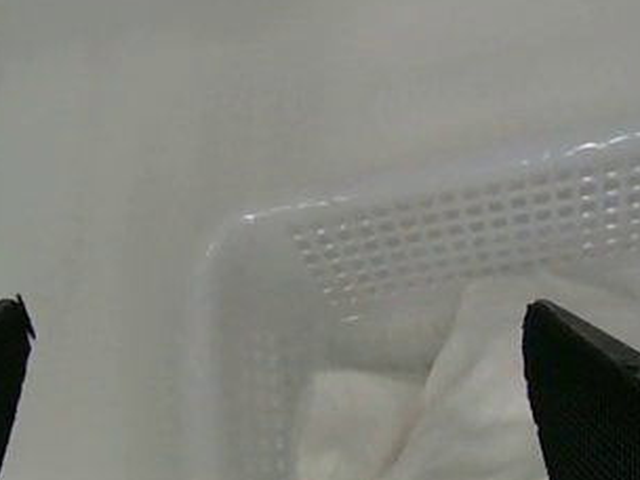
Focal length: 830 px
The camera's distance to the point at (502,45) comes out to 498 millimetres.
The point at (323,249) appears at a camera distance of 406 millimetres.
Between the point at (243,133) and the point at (474,449), the lens is nearest to the point at (474,449).
The distance from the camera to the point at (28,135) is 559 millimetres.
From the viewpoint of this photo, the point at (580,472) is 123 millimetres away.
Measured in 3D, the distance from the point at (243,133) to the point at (409,66) is 112 millimetres.
Judging by eye, the point at (409,66) is 508 millimetres from the camera.
